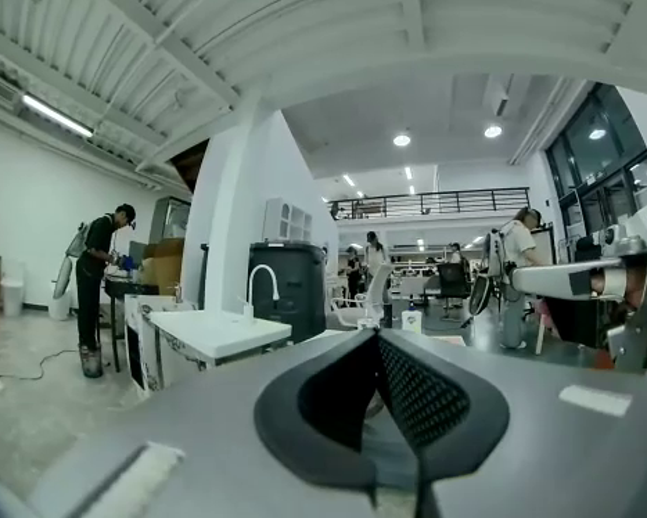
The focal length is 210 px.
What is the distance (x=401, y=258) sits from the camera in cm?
704.0

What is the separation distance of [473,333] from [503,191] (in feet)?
19.251

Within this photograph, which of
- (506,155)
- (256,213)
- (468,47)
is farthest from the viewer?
(506,155)

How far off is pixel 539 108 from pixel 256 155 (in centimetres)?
655.6

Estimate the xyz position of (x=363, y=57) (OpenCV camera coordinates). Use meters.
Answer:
(0.225, -1.541, 1.160)

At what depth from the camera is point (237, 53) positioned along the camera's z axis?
1.310 meters

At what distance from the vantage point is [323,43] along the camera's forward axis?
46.20 inches

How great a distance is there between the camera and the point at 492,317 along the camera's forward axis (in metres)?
2.703

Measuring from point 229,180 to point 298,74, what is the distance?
1.106m

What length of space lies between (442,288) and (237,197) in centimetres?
318.9

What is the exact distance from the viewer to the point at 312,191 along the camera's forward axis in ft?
14.112

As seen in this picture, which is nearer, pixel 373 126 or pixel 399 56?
pixel 399 56

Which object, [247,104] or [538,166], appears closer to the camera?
[247,104]

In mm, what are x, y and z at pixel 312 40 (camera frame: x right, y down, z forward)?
(-194, -1684, 1159)

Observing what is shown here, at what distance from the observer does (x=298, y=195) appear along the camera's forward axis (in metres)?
3.825

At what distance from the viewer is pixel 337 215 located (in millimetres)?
8002

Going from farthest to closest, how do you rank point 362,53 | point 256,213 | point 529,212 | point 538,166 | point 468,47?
1. point 538,166
2. point 256,213
3. point 529,212
4. point 362,53
5. point 468,47

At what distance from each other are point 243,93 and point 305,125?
494.7cm

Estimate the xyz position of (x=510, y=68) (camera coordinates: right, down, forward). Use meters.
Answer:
(1.347, -1.449, 0.777)

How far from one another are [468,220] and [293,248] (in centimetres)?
607.5

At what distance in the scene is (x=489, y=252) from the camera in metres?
1.525

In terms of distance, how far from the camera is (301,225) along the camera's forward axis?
3583 mm

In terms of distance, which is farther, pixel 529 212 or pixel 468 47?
pixel 529 212
